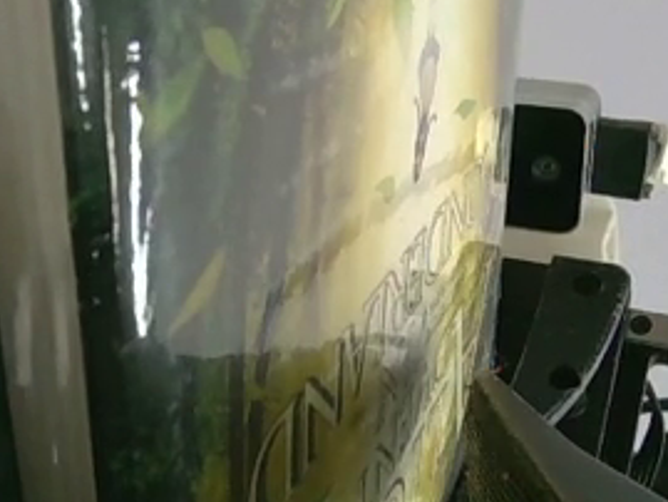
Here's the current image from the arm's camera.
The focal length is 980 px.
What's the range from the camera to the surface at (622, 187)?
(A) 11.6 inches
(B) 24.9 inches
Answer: A
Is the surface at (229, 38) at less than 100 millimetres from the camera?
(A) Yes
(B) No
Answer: A
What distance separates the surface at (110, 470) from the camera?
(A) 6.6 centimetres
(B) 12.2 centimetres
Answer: A
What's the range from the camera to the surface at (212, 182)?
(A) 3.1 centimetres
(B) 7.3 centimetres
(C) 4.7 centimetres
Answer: B
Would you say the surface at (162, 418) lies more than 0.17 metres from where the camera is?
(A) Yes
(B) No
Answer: B
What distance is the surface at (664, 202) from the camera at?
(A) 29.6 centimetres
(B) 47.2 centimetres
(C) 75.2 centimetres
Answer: C
